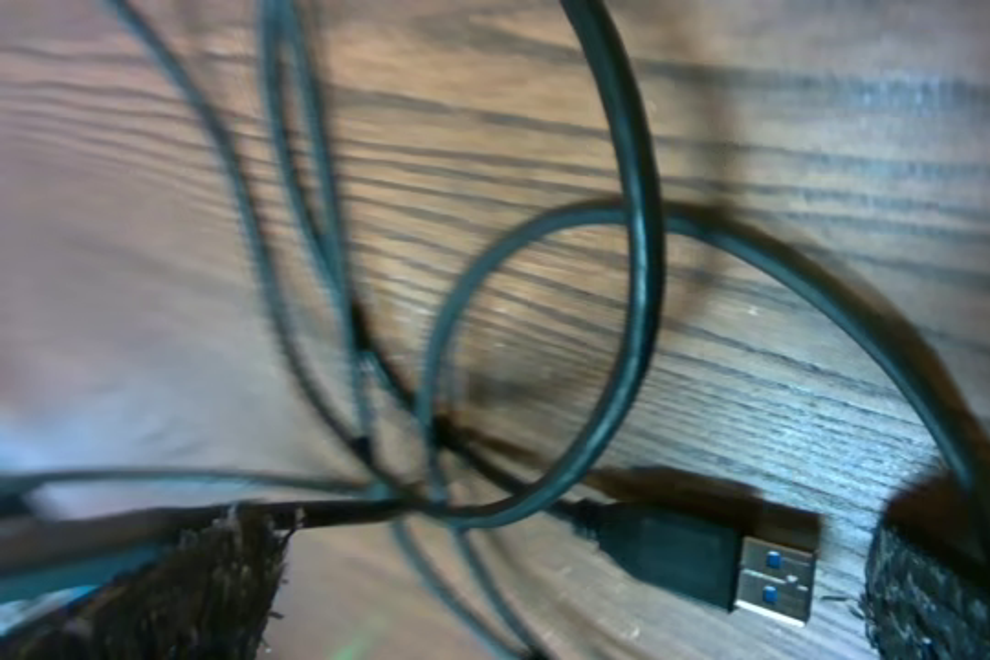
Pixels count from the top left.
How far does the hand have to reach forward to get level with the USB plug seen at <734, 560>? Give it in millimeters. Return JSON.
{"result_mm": 10}
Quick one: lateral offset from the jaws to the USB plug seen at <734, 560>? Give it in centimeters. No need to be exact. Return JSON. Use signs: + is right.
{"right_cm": 3}
